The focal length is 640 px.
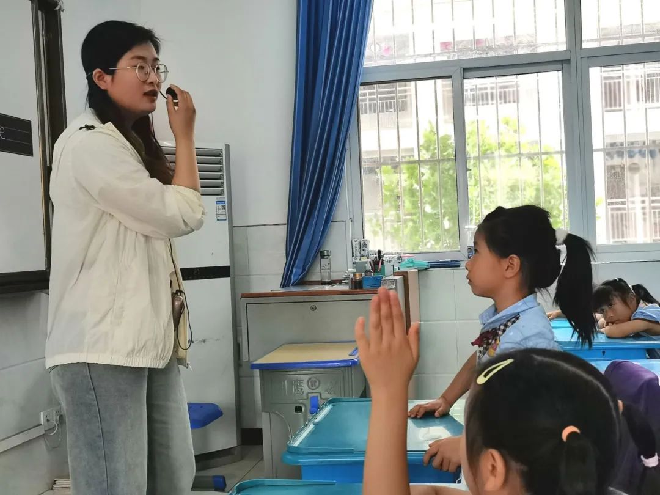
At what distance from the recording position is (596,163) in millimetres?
3984

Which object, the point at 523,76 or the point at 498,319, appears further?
the point at 523,76

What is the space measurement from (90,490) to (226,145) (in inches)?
104

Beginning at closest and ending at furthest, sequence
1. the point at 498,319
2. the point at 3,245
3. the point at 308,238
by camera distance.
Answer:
the point at 498,319
the point at 3,245
the point at 308,238

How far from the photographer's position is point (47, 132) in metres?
2.73

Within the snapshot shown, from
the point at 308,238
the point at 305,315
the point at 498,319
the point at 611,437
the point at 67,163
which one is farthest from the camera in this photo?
the point at 308,238

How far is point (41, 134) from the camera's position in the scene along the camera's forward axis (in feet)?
8.86

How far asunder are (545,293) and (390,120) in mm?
1460

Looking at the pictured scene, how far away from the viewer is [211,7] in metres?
4.11

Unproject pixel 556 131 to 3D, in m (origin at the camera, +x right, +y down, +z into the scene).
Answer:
(1.43, -0.73, 4.03)

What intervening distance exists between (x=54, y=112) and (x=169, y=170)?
137 centimetres

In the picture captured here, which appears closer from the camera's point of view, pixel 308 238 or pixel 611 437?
pixel 611 437

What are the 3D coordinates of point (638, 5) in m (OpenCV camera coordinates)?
(1.89, -1.49, 3.92)

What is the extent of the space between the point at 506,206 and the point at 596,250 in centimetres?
62

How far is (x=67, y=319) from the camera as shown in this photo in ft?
4.56

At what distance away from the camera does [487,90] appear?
4094 mm

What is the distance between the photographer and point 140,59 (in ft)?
5.16

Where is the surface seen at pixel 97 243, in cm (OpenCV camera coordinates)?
(-52, -1, 144)

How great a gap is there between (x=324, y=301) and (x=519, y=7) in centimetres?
228

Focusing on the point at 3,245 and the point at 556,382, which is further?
the point at 3,245

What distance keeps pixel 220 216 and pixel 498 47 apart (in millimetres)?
2049

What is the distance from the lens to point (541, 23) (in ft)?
13.1

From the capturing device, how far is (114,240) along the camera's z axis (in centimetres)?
145
